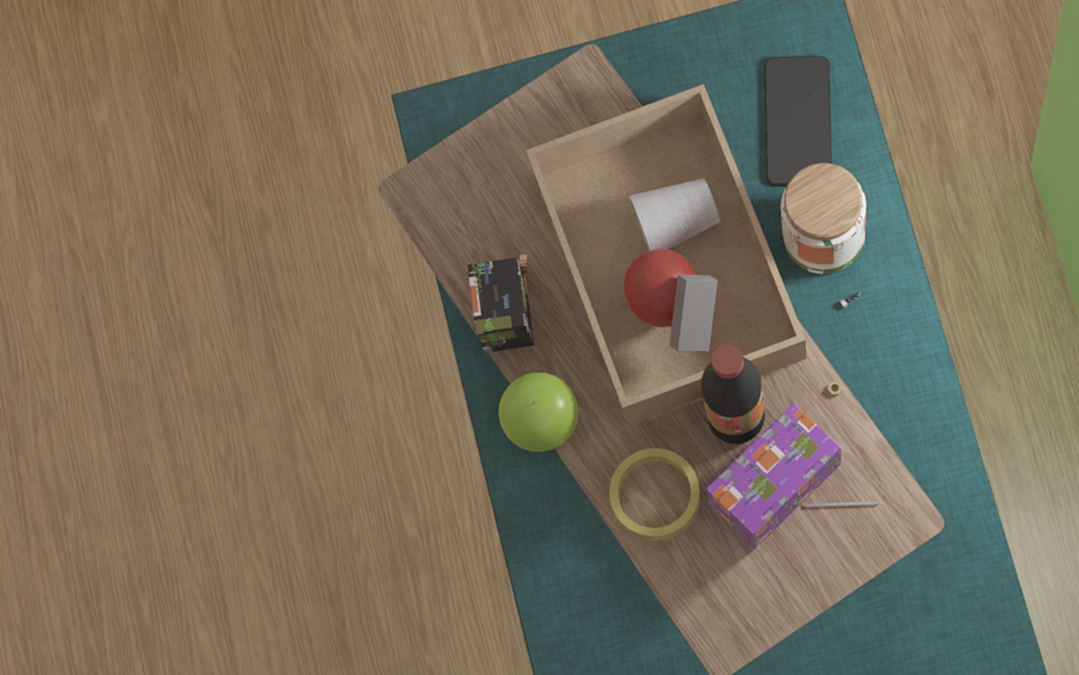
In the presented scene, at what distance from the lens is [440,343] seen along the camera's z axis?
12.626 ft

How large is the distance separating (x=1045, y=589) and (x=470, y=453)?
2.646 feet

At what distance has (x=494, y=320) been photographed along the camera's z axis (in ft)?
9.295

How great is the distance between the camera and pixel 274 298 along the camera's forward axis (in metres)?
3.893

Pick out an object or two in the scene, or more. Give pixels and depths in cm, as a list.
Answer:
- box (501, 305): 283.7 cm

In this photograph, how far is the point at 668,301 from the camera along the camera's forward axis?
2819 mm

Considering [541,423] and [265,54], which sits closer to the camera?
[541,423]

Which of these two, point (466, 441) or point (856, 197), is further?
point (466, 441)

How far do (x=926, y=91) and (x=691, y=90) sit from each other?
1.065 meters

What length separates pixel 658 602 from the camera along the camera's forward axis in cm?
281.8

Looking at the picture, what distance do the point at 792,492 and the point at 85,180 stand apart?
157.0 centimetres

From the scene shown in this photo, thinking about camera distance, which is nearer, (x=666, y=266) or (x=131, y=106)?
(x=666, y=266)

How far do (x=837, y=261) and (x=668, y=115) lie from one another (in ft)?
0.796

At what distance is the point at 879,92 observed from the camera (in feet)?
12.725

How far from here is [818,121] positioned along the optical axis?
115.39 inches

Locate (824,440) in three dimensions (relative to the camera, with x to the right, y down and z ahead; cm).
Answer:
(28.8, 10.4, 276.8)

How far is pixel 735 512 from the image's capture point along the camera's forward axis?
2758 mm

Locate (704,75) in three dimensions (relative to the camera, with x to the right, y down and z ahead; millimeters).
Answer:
(179, -284, 2967)
